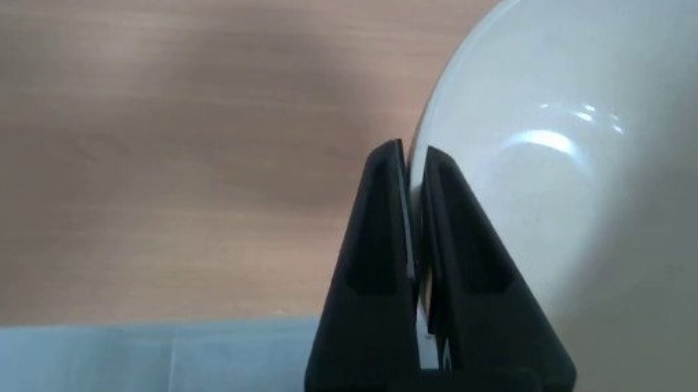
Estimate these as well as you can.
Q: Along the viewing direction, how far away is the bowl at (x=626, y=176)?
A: Roughly 16.3 cm.
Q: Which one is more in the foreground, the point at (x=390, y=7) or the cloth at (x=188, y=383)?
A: No cloth in view.
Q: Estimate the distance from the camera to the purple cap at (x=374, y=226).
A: No purple cap in view.
